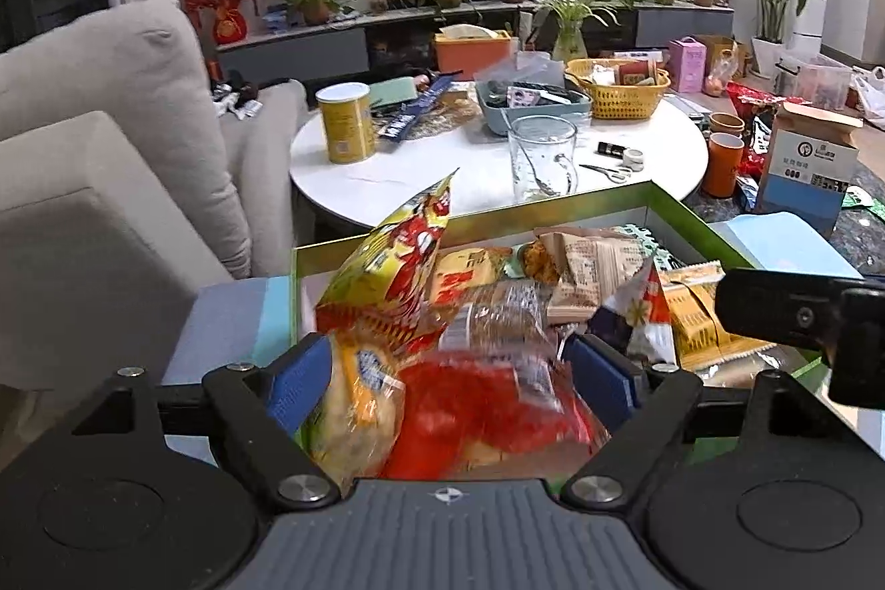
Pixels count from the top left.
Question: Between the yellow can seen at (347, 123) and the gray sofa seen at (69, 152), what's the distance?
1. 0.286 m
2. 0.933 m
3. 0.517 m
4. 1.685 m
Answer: 3.

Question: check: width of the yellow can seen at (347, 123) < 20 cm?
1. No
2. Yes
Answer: 2.

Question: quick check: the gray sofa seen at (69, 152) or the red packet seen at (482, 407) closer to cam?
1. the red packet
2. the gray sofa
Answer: 1.

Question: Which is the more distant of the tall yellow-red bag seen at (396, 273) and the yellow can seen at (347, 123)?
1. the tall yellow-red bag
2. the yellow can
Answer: 2.

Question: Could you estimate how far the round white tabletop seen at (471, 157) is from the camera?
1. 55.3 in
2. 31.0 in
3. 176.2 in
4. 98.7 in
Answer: 2.

